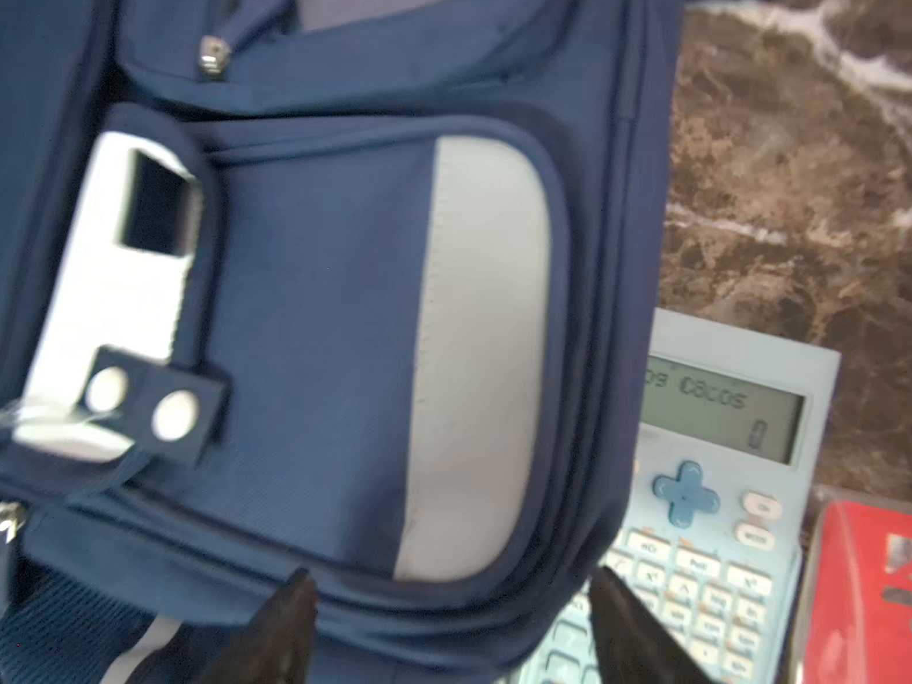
To stop the zip slider located at x=257, y=15 from being pushed sideways into the calculator located at x=705, y=555, which side of the zip slider located at x=257, y=15 should a stopper go on, left or right, as the camera sees it? Right.
If the photo were cut vertically halfway between the zip slider located at x=257, y=15 and the calculator located at x=705, y=555, would the calculator located at x=705, y=555 be on the right or left piece? Right.
